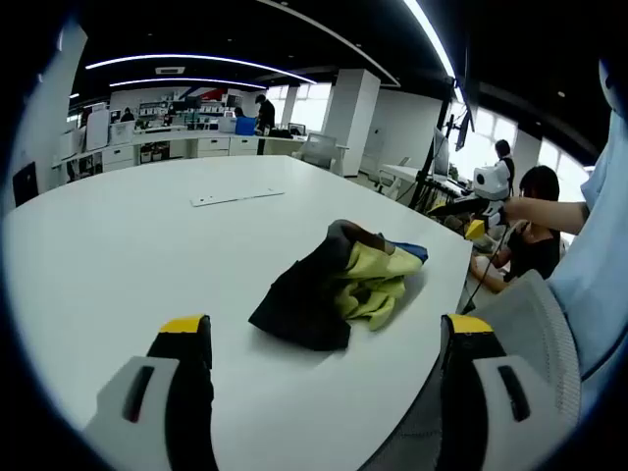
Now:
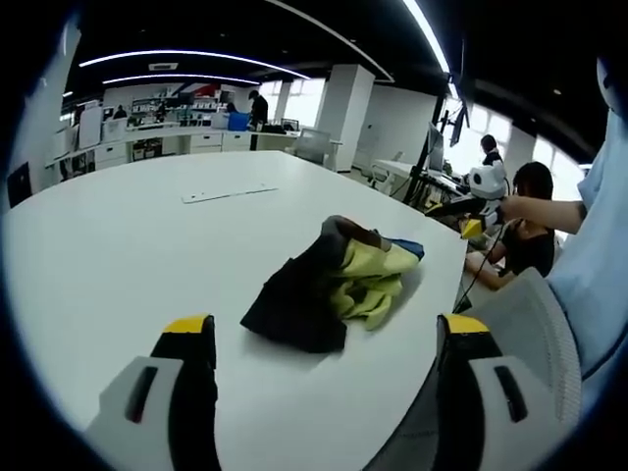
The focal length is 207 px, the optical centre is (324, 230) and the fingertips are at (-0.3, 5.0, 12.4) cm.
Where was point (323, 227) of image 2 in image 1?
[329, 230]
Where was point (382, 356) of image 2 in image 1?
[384, 356]
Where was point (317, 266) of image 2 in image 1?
[322, 268]
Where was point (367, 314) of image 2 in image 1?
[371, 314]
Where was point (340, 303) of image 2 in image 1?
[344, 304]
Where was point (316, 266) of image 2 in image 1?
[321, 268]
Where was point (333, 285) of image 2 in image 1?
[337, 286]
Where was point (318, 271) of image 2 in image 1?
[323, 272]
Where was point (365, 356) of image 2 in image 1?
[368, 356]
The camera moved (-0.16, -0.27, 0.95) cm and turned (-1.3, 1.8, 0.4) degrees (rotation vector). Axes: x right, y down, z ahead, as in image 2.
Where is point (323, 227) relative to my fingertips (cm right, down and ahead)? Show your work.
In image 1: (329, 230)
Lens distortion: small
With the camera's turn undone = (329, 230) rotated by (1.3, -1.8, -0.4) degrees = (322, 225)
Shift in y = 225 - 227 = -2 px, too small to triangulate
Depth ~ 24.0 cm
Right of the camera = (x - centre x) * depth / focal length = (323 - 324) * 24.0 / 207 = -0.1 cm
Down from the camera = (y - centre y) * depth / focal length = (227 - 230) * 24.0 / 207 = -0.3 cm
From the fingertips = (right, down, depth) - fingertips = (-0.1, -0.3, 24.0) - (-0.3, 5.0, 12.4) = (0.2, -5.3, 11.6) cm
Between the fingers? no
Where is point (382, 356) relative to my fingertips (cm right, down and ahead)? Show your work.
In image 1: (384, 356)
Lens distortion: too large to triangulate
Depth ~ 21.1 cm
Right of the camera ~ 7.1 cm
Down from the camera ~ 15.4 cm
From the fingertips = (right, down, depth) - fingertips = (7.1, 15.4, 21.1) - (-0.3, 5.0, 12.4) = (7.4, 10.4, 8.7) cm
Between the fingers? no
